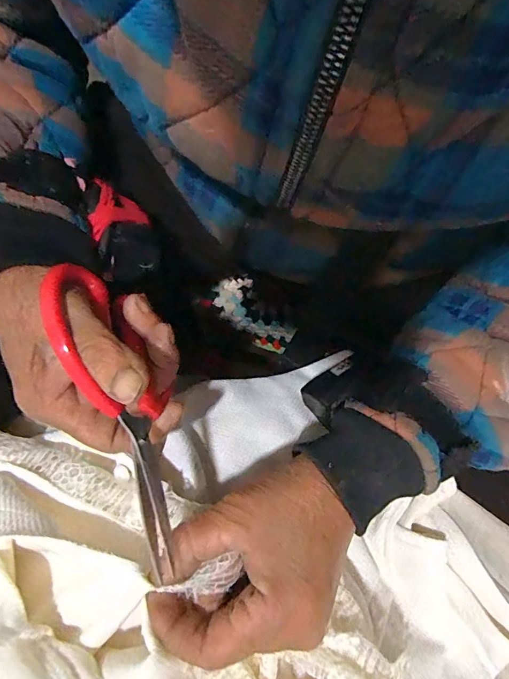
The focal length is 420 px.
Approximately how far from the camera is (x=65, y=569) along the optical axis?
0.707 ft

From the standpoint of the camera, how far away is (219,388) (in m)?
0.32

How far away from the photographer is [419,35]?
0.407ft

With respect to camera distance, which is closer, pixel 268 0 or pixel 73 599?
pixel 268 0

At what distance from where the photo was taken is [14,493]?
0.22m

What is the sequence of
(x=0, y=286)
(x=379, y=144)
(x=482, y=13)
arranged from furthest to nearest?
1. (x=0, y=286)
2. (x=379, y=144)
3. (x=482, y=13)

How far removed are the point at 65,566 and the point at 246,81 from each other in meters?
0.24

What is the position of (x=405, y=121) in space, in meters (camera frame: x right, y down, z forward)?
(0.052, -0.075, 0.145)

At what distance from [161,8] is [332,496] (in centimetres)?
21.2

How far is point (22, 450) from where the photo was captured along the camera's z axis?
0.807 feet

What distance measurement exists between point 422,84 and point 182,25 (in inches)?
3.38

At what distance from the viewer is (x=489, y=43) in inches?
4.79

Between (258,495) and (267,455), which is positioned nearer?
(258,495)

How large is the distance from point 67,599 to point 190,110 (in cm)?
23.5

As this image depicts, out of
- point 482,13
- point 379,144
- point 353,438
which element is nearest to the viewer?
point 482,13

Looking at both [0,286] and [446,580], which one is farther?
[446,580]

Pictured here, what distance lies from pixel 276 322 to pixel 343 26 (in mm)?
350

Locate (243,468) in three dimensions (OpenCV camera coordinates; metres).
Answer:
(-0.007, 0.088, 0.283)

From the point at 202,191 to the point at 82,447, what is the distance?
7.30 inches

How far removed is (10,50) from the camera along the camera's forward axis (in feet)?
0.82

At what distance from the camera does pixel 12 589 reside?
0.663 feet

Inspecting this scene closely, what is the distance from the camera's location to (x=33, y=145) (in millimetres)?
240

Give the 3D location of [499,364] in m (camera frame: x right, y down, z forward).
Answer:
(0.128, 0.013, 0.217)
